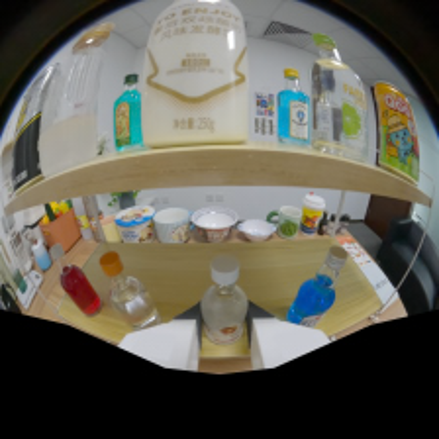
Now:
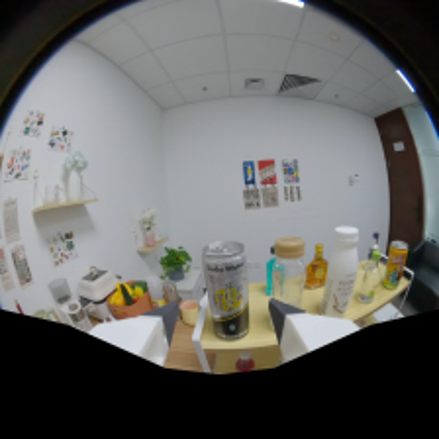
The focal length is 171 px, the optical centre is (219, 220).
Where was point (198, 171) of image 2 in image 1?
hidden
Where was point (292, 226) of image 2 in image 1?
hidden
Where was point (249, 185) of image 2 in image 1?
hidden
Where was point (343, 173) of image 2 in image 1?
hidden
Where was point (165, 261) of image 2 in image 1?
hidden
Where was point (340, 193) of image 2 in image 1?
hidden
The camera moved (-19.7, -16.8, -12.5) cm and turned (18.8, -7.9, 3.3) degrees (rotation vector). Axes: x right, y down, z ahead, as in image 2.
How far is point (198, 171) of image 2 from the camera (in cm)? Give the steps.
Same point in image 1: hidden, so can't triangulate
Depth ≈ 197.6 cm
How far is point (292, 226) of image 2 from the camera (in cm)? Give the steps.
Same point in image 1: hidden, so can't triangulate
Depth ≈ 195.6 cm
